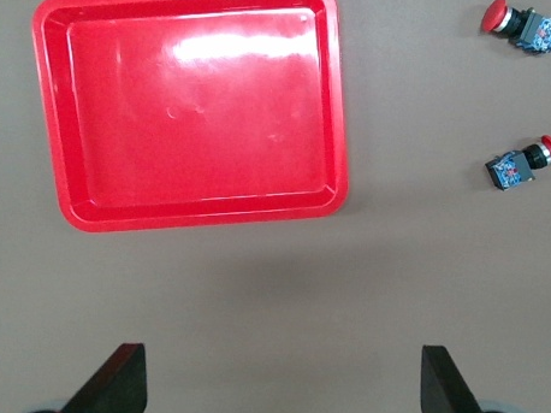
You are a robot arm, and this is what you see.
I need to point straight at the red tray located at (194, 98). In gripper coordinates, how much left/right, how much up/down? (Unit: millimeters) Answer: left: 130 / up: 122
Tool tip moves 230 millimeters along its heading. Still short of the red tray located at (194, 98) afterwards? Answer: Yes
